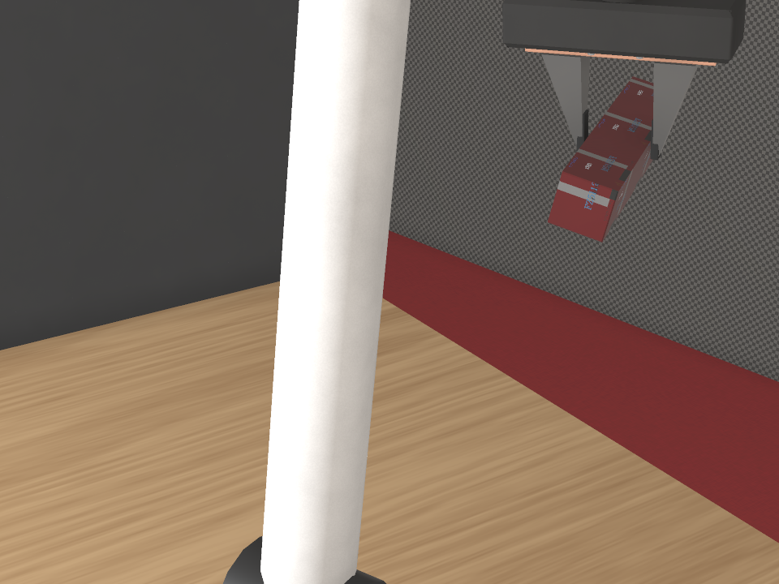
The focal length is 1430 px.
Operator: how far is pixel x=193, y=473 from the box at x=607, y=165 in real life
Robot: Close to 40.3 centimetres.
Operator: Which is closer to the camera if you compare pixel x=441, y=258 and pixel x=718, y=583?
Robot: Pixel x=718, y=583 is closest.
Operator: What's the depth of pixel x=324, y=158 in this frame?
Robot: It's about 69.3 centimetres away.
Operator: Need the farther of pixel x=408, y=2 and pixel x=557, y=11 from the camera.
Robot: Pixel x=557, y=11.
